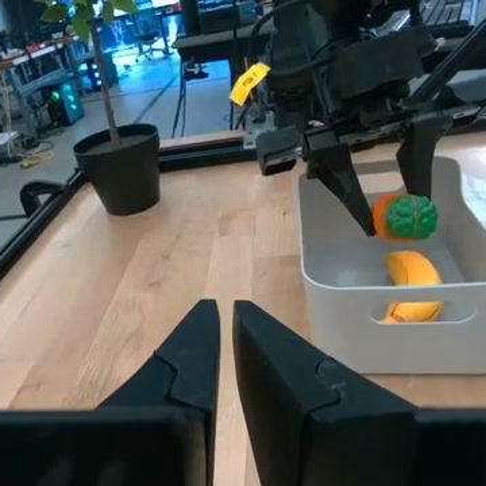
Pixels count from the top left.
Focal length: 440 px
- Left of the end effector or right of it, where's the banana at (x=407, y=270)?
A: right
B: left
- A
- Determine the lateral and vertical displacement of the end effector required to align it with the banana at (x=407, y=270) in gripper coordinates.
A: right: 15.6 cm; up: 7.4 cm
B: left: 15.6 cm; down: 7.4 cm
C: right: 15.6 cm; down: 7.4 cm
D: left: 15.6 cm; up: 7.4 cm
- C
